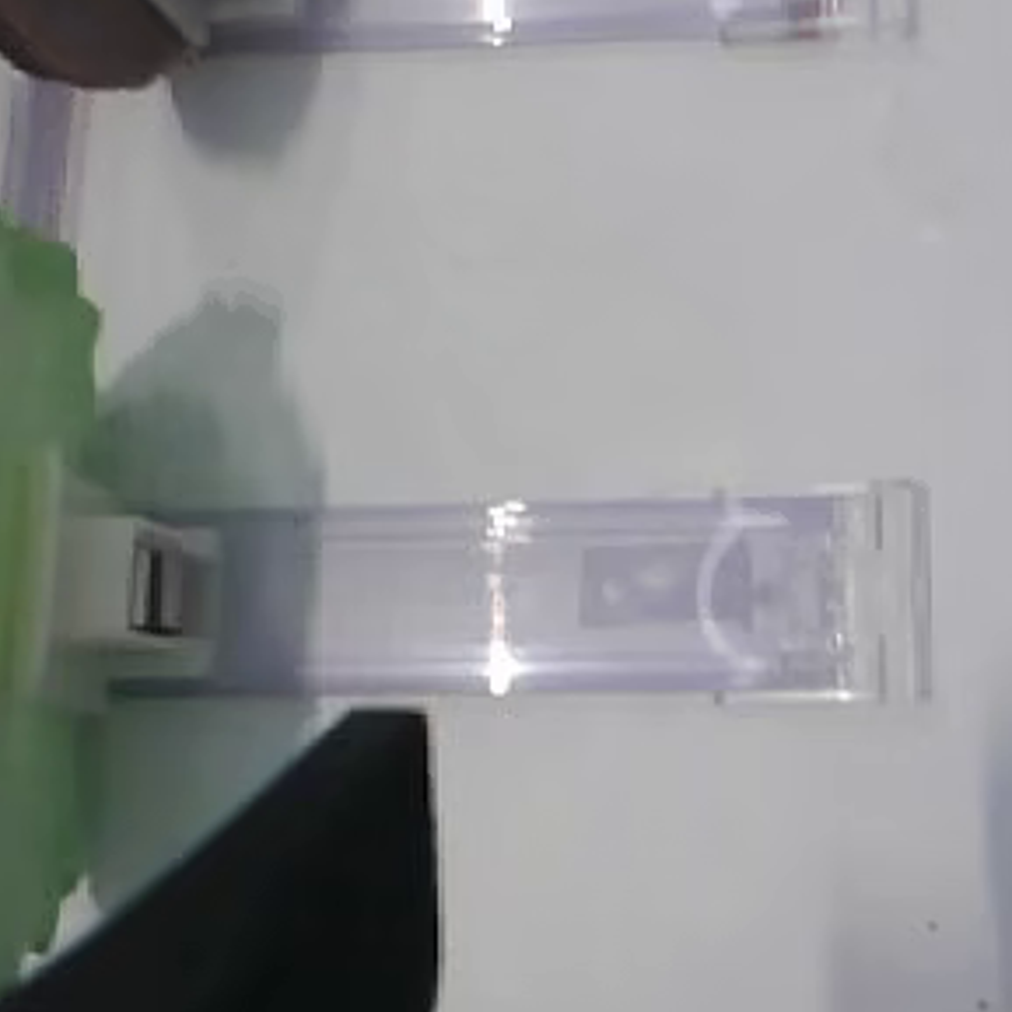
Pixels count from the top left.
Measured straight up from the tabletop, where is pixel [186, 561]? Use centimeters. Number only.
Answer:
1.5
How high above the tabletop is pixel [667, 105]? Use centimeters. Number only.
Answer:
0.0
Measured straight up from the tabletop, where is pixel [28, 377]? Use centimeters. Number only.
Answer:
4.9
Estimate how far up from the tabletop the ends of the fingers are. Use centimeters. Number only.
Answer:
17.7
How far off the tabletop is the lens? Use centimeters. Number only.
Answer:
30.1
